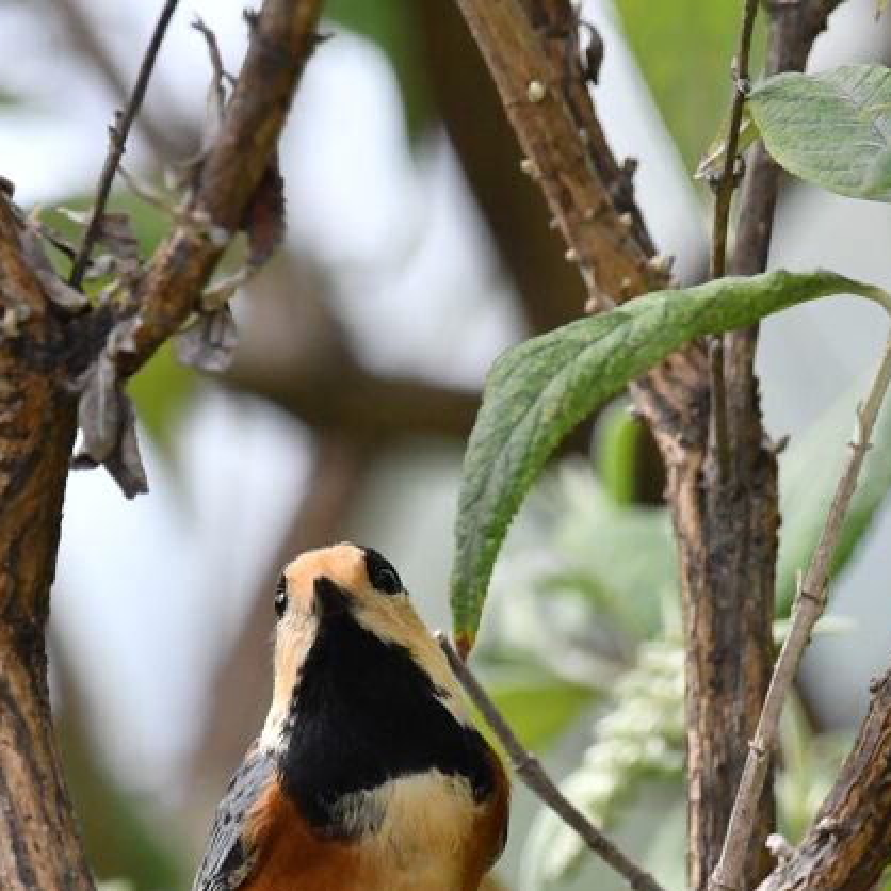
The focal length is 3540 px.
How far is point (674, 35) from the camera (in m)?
0.639
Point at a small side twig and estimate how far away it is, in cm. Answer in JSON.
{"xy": [555, 794], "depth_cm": 56.8}
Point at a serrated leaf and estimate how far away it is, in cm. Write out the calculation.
Position in the image: (580, 386)
Edges: (450, 582), (838, 273)
Size in the image = sqrt((838 - 450)**2 + (582 - 273)**2) = 496 px
Physical size ~ 7.1 cm
Depth = focal length * physical size / size in the image = 3540 * 7.1 / 496 = 50.7 cm
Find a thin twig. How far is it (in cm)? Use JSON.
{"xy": [759, 744], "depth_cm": 51.6}
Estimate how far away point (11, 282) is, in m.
0.466
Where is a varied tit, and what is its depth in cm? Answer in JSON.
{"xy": [346, 834], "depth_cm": 61.3}
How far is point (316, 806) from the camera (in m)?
0.617
